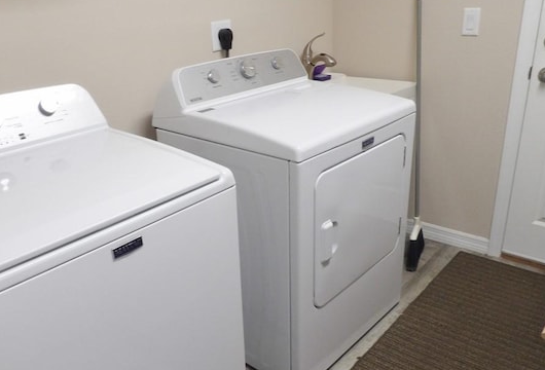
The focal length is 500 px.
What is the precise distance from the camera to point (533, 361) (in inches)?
76.8

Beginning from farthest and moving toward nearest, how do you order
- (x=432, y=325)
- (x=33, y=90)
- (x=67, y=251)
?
(x=432, y=325)
(x=33, y=90)
(x=67, y=251)

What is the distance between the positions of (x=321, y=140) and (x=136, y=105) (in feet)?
2.57

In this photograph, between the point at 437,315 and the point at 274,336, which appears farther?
the point at 437,315

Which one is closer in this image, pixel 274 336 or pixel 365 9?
pixel 274 336

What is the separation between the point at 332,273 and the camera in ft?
5.77

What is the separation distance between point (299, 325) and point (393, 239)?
616 millimetres

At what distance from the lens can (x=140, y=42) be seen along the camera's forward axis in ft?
6.10

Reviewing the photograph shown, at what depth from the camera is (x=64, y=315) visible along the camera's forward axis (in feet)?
3.24

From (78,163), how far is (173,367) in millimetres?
584

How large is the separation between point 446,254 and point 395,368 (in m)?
0.99

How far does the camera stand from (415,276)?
2555 millimetres

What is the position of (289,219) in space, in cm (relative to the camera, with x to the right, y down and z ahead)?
(5, 11, 156)

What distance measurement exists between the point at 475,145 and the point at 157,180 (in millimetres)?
1911

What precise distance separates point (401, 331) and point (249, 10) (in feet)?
5.12

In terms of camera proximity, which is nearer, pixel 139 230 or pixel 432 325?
pixel 139 230

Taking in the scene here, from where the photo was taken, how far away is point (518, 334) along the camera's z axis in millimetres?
2103

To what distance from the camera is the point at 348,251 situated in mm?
1795

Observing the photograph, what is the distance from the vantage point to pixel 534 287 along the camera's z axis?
2415mm

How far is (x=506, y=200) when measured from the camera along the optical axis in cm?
256

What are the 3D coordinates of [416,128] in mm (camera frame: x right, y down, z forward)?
(772, -299, 2704)

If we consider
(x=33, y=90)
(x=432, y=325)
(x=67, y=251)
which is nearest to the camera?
(x=67, y=251)

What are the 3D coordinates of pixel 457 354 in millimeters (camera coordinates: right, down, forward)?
(740, 679, 2004)
